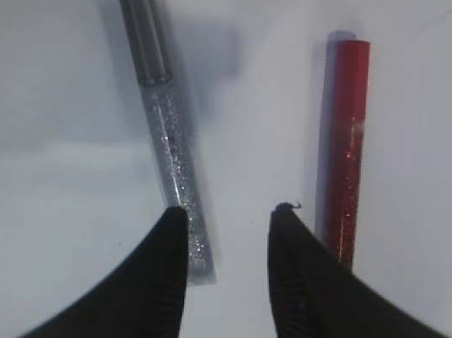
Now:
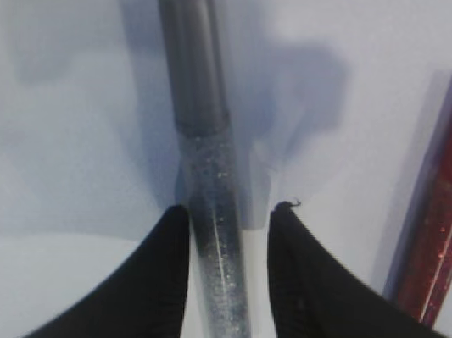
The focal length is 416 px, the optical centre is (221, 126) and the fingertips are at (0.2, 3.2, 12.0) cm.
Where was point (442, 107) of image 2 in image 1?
[325, 67]
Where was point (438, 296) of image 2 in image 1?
[351, 210]
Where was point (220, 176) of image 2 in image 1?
[169, 114]
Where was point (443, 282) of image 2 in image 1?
[353, 198]
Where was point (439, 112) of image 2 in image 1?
[324, 71]
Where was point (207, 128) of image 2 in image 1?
[157, 79]
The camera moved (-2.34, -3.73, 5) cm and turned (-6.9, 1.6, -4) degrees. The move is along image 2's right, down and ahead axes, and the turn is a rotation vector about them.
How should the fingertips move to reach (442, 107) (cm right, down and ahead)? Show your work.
In image 1: (325, 67)
Lens distortion: small
With the camera's turn undone = (325, 67) rotated by (6.9, -1.6, 4) degrees = (321, 23)
Shift in x = 321 − 442 = -121 px
Pixels from centre = 321 − 221 = 100 px
Depth = (focal length × move right − pixels from centre × move ahead) ÷ shift = (416 × (-2.34) − 100 × 5) ÷ (-121) = (-973.44 − 500) ÷ (-121) = -1473.44 ÷ (-121) = 12.2 cm
Right of the camera = (x − centre x) × depth ÷ focal length = (442 − 221) × 12.2 ÷ 416 = 6.5 cm
Down from the camera = (y − centre y) × depth ÷ focal length = (107 − 126) × 12.2 ÷ 416 = -0.6 cm
Offset = (right, down, depth) − fingertips = (6.5, -0.6, 12.2) − (0.2, 3.2, 12.0) = (6.3, -3.8, 0.2) cm
Between the fingers? no
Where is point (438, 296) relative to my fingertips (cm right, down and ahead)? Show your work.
In image 1: (351, 210)
Lens distortion: small
With the camera's turn undone = (351, 210) rotated by (6.9, -1.6, 4) degrees = (332, 167)
Shift in y = 167 − 296 = -129 px
Pixels from centre = 167 − 126 = 41 px
Depth = (focal length × move down − pixels from centre × move ahead) ÷ shift = (416 × (-3.73) − 41 × 5) ÷ (-129) = (-1551.68 − 205) ÷ (-129) = -1756.68 ÷ (-129) = 13.6 cm
Right of the camera = (x − centre x) × depth ÷ focal length = (438 − 221) × 13.6 ÷ 416 = 7.1 cm
Down from the camera = (y − centre y) × depth ÷ focal length = (296 − 126) × 13.6 ÷ 416 = 5.6 cm
Offset = (right, down, depth) − fingertips = (7.1, 5.6, 13.6) − (0.2, 3.2, 12.0) = (6.9, 2.4, 1.6) cm
Between the fingers? no
